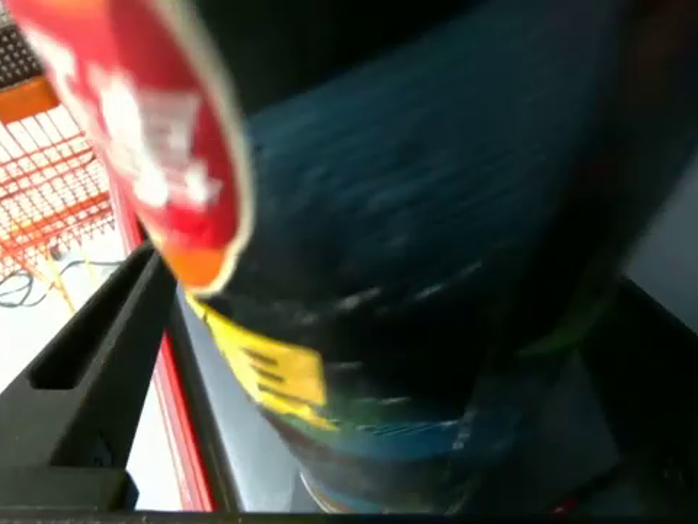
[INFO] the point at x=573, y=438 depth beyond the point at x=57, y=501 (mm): 121
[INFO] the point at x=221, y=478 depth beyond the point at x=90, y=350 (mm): 91
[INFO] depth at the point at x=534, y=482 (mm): 174
